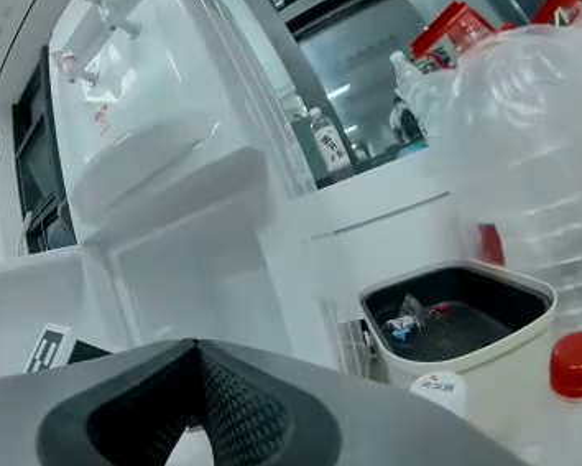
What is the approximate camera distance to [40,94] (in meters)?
1.447

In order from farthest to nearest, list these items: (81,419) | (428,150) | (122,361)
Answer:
(428,150)
(122,361)
(81,419)

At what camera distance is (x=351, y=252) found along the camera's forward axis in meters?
0.519

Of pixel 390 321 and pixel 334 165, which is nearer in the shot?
pixel 390 321

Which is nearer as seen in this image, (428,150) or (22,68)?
(428,150)

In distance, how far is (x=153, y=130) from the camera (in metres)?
0.177

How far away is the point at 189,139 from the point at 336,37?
939 millimetres

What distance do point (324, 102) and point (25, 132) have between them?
3.004 meters

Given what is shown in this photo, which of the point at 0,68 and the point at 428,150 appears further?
the point at 0,68

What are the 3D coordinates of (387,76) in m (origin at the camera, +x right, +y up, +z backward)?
(0.367, 0.528, -0.815)

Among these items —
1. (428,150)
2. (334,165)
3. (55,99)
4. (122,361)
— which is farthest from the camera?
(334,165)

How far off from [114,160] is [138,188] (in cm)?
3.8

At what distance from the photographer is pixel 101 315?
27.4 centimetres

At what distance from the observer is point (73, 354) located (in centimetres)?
11.2

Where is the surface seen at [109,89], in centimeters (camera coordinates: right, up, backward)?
(-24.1, 20.9, -25.4)

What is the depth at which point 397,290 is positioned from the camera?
40.0cm

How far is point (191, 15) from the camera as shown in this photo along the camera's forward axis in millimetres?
184

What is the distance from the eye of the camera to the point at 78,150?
265 millimetres

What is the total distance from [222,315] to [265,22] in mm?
971

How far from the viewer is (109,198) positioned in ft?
0.709

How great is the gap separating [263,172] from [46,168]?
238.2 centimetres

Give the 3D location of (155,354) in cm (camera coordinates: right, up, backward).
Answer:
(-4.8, -4.8, -7.9)

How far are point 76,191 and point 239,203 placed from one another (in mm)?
190
